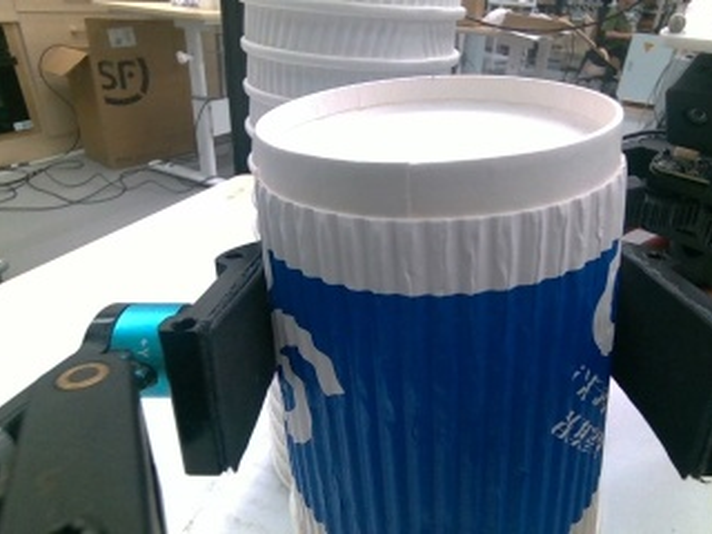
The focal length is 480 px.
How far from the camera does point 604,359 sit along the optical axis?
0.08m

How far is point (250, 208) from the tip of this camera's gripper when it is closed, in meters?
0.50

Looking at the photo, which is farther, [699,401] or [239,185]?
[239,185]

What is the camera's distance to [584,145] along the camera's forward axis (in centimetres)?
6.3

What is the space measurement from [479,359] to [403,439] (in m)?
0.02

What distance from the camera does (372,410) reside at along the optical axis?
0.247 feet

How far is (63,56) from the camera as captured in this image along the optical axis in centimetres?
226.8

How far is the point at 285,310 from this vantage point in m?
0.08

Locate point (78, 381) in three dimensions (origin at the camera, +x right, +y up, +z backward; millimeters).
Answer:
(-37, -16, -68)

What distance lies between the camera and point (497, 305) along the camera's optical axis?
66mm

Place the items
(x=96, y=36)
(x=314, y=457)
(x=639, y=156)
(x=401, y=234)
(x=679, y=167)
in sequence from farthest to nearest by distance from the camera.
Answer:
(x=96, y=36), (x=639, y=156), (x=679, y=167), (x=314, y=457), (x=401, y=234)

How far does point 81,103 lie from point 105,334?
8.892 feet

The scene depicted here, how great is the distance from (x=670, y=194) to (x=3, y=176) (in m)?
2.69

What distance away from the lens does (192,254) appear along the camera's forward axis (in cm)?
48.7

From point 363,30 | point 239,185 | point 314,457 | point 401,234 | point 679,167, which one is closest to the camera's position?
point 401,234

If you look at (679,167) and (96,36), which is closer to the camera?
(679,167)

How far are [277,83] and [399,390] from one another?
0.12 m

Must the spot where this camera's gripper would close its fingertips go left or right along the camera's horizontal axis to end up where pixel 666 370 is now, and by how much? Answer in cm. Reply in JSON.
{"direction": "right", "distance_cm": 3.4}

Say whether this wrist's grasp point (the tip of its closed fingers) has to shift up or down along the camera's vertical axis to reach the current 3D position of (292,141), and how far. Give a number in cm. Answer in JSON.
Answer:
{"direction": "up", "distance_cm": 2.8}

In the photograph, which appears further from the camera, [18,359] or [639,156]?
[18,359]

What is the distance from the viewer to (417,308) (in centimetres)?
6.7

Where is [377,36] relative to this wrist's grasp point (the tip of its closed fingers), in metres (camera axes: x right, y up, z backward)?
(-0.013, 0.078, -0.035)

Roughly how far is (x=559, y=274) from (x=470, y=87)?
5.5 centimetres

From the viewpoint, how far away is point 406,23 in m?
0.15

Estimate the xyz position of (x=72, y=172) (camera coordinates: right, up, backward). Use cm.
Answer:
(-131.4, 44.1, -235.3)

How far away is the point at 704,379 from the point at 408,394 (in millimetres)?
45

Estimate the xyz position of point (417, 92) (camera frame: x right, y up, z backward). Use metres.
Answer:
(0.014, 0.039, -0.108)
